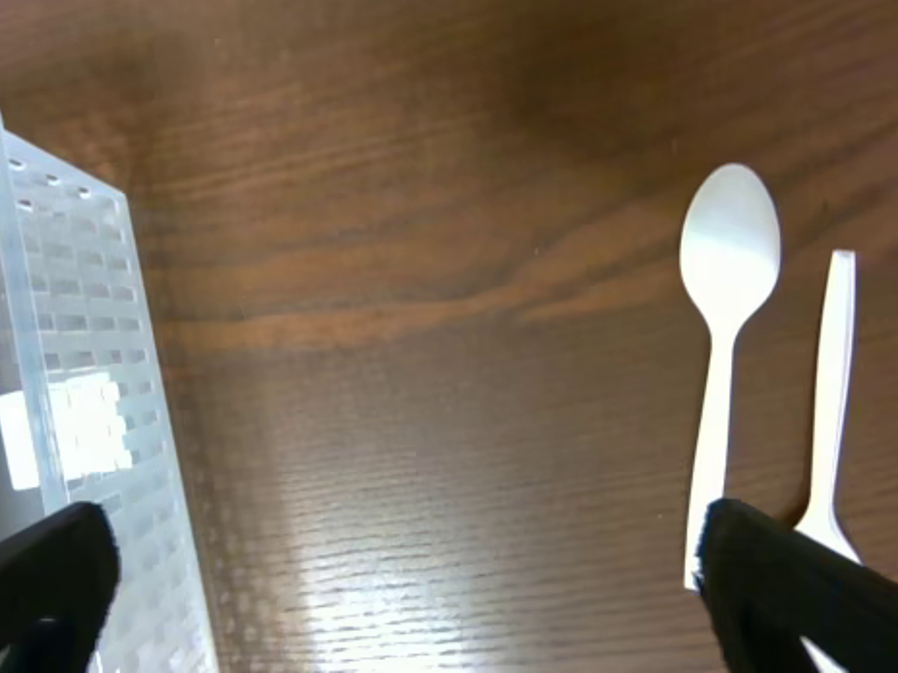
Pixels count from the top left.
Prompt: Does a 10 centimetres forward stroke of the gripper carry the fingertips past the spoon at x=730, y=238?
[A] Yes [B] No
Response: [B]

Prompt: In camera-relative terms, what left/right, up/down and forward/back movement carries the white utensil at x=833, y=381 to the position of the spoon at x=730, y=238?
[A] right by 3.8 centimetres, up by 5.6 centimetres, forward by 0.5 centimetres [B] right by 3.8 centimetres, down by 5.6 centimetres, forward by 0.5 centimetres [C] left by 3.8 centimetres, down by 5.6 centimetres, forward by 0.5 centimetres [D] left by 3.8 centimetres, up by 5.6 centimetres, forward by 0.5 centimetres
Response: [D]

